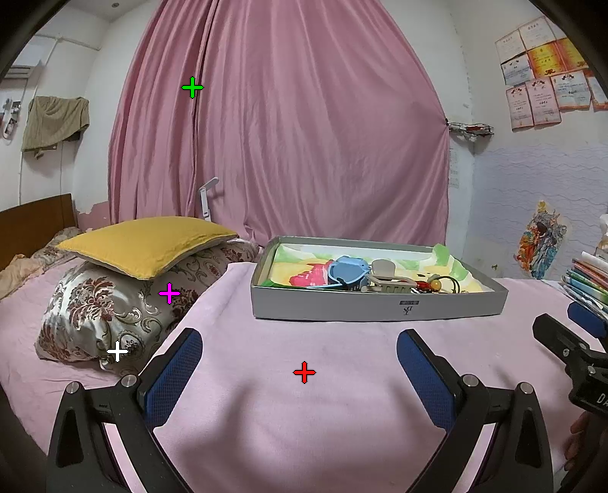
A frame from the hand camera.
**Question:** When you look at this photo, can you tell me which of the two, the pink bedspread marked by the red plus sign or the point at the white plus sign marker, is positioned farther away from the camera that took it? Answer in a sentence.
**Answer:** Between the point at the white plus sign marker and the pink bedspread marked by the red plus sign, the one that lies farther from the camera is the point at the white plus sign marker.

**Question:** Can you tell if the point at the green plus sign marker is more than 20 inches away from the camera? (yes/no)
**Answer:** yes

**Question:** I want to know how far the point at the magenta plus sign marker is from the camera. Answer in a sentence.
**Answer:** From the look of it, the point at the magenta plus sign marker is 19.6 inches from the camera.

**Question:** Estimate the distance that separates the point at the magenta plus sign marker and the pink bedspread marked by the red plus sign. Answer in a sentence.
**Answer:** The vector from the point at the magenta plus sign marker to the pink bedspread marked by the red plus sign has a length of 18.6 inches.

